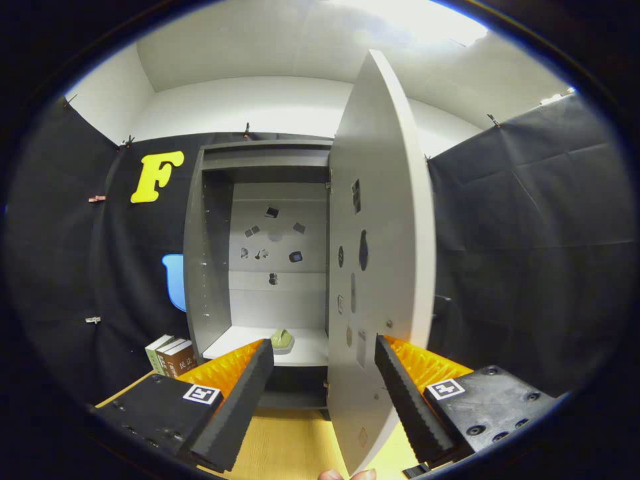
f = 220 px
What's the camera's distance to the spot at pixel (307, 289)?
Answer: Measured from the camera, the spot at pixel (307, 289) is 72.6 cm away.
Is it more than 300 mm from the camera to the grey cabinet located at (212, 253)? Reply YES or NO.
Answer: YES
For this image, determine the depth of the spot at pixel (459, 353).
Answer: From the viewpoint of this photo, the spot at pixel (459, 353) is 72.8 cm away.
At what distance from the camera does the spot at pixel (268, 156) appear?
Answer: The spot at pixel (268, 156) lies at roughly 50.8 cm from the camera.
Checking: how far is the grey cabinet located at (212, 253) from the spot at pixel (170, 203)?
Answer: A string stretched from the grey cabinet located at (212, 253) to the spot at pixel (170, 203) would measure 46.8 cm.
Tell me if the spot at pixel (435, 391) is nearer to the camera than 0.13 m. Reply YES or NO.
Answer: YES
